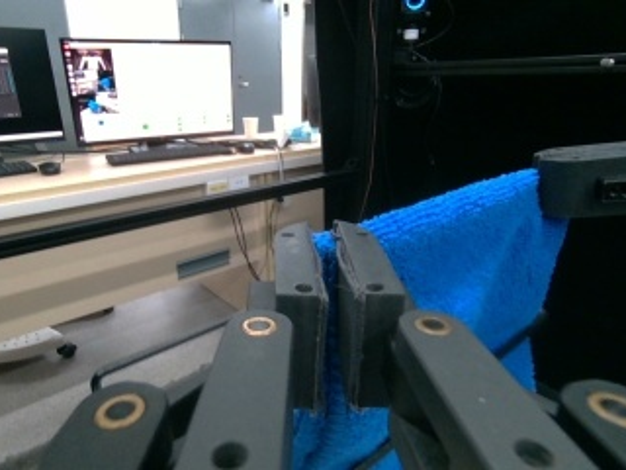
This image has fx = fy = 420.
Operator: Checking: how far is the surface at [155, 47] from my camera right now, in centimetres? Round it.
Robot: around 144 cm
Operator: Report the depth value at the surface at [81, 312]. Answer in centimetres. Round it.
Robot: around 123 cm
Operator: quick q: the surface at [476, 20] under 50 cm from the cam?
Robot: nope
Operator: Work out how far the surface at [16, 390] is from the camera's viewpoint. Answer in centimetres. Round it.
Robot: around 134 cm
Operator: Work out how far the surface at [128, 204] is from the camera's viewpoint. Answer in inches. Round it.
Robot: around 47 in
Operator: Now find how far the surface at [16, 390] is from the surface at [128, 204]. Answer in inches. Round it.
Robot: around 31 in
